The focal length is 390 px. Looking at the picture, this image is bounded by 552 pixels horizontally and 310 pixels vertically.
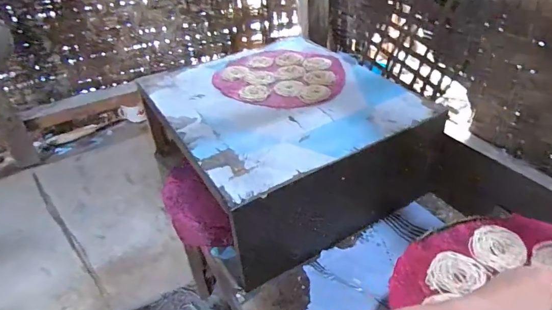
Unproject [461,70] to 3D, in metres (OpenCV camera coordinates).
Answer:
(0.458, -0.208, 0.948)

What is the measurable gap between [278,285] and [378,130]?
376mm

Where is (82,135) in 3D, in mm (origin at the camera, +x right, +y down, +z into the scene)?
(-610, -62, 1250)

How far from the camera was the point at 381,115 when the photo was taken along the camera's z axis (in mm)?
837

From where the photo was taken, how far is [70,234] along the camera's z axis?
4.275ft

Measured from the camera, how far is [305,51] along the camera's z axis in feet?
3.822

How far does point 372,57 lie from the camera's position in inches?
47.22

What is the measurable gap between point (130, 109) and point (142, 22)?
0.274m

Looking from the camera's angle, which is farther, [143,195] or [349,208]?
[143,195]

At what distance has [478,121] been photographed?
3.262 feet

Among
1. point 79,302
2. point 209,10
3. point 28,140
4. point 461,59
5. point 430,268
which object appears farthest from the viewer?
point 79,302

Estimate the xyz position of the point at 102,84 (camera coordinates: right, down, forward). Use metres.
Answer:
(-0.562, -0.229, 1.281)

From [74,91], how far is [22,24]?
8.77 inches

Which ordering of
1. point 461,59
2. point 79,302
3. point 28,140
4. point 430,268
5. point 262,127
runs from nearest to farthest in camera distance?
point 430,268 < point 262,127 < point 461,59 < point 28,140 < point 79,302

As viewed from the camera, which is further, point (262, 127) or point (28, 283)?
point (28, 283)

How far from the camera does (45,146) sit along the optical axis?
1.198m

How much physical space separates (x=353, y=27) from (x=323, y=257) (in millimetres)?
839

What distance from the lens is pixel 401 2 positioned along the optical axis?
42.35 inches

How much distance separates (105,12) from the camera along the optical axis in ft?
3.786

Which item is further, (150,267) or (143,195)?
(150,267)

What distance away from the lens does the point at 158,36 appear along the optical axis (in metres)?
1.267

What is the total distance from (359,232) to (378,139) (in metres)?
0.238

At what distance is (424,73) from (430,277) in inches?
25.11
